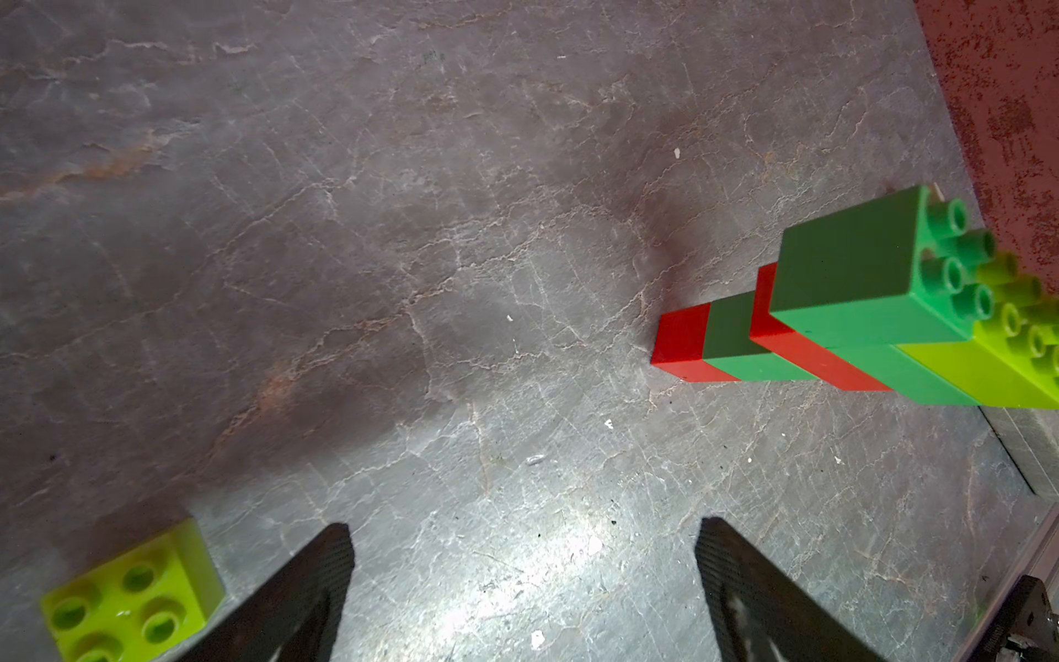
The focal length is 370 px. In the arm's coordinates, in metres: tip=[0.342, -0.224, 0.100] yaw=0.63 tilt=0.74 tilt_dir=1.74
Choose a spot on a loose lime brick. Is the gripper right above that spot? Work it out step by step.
Loose lime brick: pixel (133, 595)
Where the gripper would land: (455, 476)
Gap right in the picture ≈ -0.104 m
Gap up in the picture ≈ -0.022 m
Picture right, in the arm's axes = (cos(yaw), sin(yaw)) = (cos(0.63), sin(0.63)) = (0.808, 0.589)
Picture up, in the arm's axes = (-sin(yaw), cos(yaw)) = (-0.589, 0.808)
Move = gap right × picture right + gap up × picture up = -0.104 × (0.808, 0.589) + (-0.022) × (-0.589, 0.808) = (-0.071, -0.079) m
New position = tip + move = (0.342, -0.224) + (-0.071, -0.079) = (0.271, -0.303) m
Length of the move = √((-0.071)² + (-0.079)²) = 0.106 m
Lined up (within 0.02 m)? 0.106 ≥ 0.02, so no
